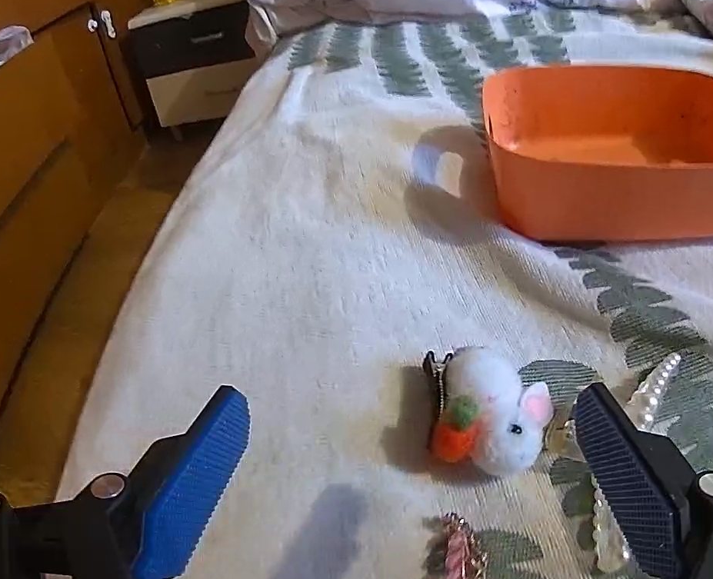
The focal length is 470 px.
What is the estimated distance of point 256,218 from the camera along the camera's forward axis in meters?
0.323

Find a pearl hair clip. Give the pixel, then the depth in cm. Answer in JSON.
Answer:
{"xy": [654, 392], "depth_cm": 17.1}

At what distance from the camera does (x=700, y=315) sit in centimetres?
19.8

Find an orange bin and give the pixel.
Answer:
[632, 162]

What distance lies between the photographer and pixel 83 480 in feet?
0.701

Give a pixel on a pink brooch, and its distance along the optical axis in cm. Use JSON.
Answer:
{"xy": [461, 554], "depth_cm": 15.5}

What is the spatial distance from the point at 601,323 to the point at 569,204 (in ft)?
0.228

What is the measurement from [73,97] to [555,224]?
0.949m

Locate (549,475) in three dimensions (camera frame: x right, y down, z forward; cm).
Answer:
(7.9, 8.0, 17.7)

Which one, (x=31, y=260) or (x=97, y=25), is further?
(x=97, y=25)

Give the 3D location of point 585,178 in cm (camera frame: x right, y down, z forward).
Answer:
(12.0, -5.8, 22.4)

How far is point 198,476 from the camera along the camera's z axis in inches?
3.47

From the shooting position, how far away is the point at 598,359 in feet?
0.704

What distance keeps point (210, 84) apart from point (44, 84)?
58.7 cm

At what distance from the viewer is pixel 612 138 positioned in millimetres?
329

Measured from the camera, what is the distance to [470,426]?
0.167 metres

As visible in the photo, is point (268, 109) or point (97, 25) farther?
point (97, 25)

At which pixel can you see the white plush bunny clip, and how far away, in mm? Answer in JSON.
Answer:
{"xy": [490, 412], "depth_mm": 172}

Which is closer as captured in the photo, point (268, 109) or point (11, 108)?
point (268, 109)

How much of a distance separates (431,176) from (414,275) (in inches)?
3.62

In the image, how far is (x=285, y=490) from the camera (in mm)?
185
